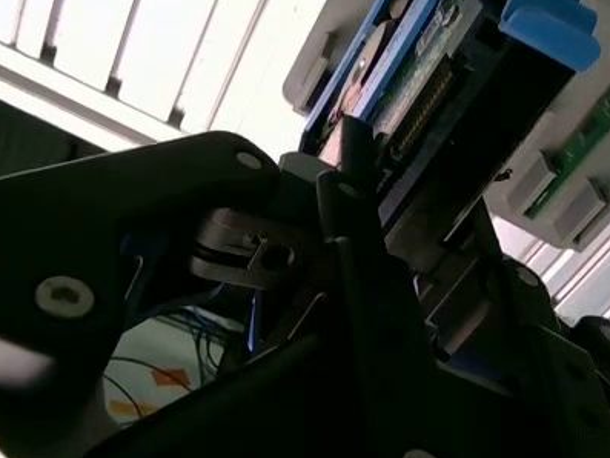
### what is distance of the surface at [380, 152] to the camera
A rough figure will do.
About 14 centimetres.

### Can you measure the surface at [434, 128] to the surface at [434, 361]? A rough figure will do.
About 6 centimetres.

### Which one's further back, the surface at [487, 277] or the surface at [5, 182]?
The surface at [487, 277].

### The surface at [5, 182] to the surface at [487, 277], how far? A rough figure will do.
About 9 centimetres.

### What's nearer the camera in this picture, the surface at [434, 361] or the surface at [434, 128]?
The surface at [434, 361].

